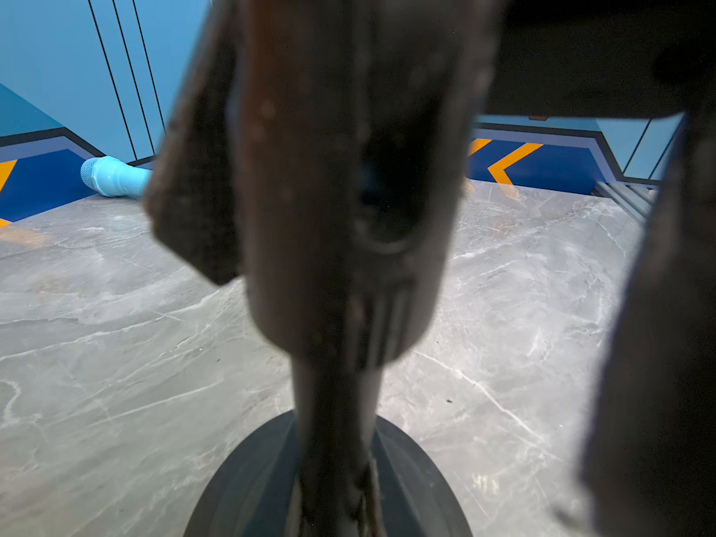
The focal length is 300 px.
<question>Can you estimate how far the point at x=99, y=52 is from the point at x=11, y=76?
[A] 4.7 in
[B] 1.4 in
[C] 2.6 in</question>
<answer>[A] 4.7 in</answer>
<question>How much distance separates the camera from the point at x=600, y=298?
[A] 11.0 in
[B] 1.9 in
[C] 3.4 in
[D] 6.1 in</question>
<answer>[A] 11.0 in</answer>
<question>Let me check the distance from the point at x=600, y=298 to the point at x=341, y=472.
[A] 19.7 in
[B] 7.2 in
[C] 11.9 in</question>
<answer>[C] 11.9 in</answer>
